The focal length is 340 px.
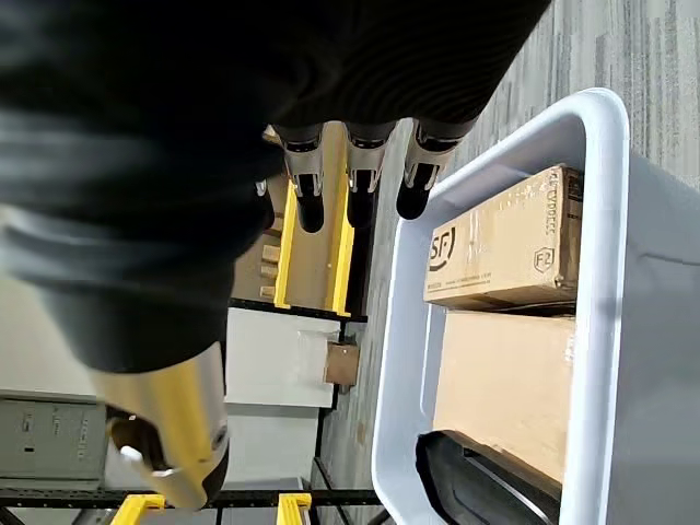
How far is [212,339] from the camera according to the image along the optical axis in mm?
70

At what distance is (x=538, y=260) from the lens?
32.3 cm

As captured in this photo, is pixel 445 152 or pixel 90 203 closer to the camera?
pixel 90 203

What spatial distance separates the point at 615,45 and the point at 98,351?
97.7 centimetres

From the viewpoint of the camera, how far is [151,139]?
0.156 ft

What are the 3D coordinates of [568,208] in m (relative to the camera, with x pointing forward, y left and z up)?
(0.305, -0.207, 0.064)

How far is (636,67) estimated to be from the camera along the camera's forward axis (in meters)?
0.626

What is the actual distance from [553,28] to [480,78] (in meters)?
1.055

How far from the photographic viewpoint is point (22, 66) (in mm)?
41

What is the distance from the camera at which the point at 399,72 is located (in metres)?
0.072

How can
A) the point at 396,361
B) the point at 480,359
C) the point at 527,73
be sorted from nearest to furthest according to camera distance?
the point at 480,359, the point at 396,361, the point at 527,73

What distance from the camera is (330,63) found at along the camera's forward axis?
2.48 inches

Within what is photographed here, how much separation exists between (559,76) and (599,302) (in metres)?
0.820

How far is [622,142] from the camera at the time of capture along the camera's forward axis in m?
0.229

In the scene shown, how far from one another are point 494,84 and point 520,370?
0.371 metres

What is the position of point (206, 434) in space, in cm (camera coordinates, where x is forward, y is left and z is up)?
(8.0, 3.0, -3.6)

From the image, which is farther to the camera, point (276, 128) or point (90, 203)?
point (276, 128)

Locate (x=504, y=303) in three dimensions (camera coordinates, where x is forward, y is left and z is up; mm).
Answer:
(404, -200, -27)

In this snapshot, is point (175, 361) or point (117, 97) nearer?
point (117, 97)

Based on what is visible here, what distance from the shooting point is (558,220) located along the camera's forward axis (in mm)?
307

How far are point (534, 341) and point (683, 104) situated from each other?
52.5cm

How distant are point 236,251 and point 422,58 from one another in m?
0.053

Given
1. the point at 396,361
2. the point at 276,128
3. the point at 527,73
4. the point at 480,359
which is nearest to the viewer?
the point at 276,128
